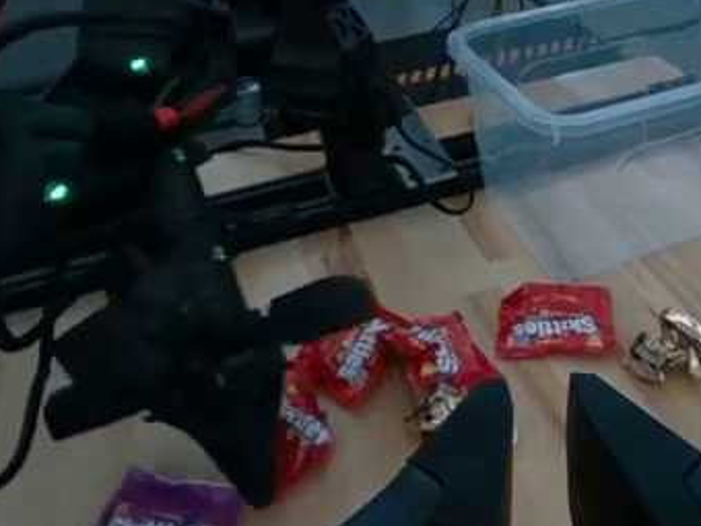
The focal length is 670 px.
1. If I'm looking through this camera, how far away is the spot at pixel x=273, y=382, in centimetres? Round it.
roughly 37 centimetres
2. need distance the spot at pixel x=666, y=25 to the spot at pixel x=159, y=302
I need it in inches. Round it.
roughly 20 inches
